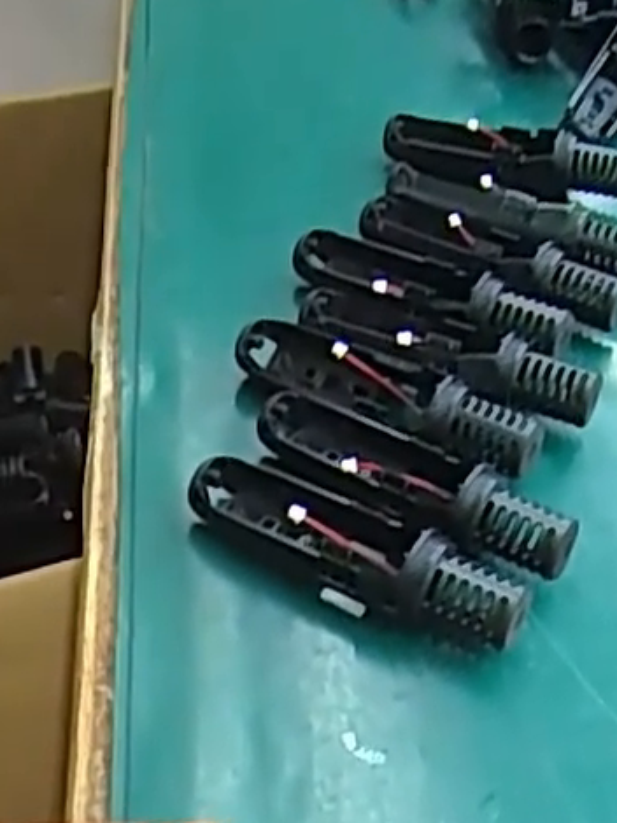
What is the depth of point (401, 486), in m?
0.389
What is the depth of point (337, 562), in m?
0.367
